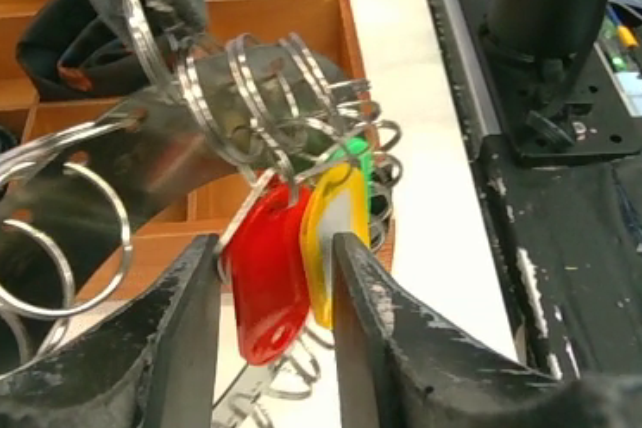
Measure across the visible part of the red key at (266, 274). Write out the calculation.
Physical span ~ 1.4 cm
Edges: (232, 274), (304, 274)
Span in pixels = 304 - 232 = 72 px
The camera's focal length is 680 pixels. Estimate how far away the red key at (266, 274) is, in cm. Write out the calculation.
Distance = focal length * physical span / span in pixels = 680 * 1.4 / 72 = 13.2 cm
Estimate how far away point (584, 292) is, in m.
0.307
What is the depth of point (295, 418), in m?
0.277
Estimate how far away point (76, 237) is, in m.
0.112
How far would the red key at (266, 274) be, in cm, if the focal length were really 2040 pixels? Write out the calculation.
Distance = focal length * physical span / span in pixels = 2040 * 1.4 / 72 = 39.7 cm
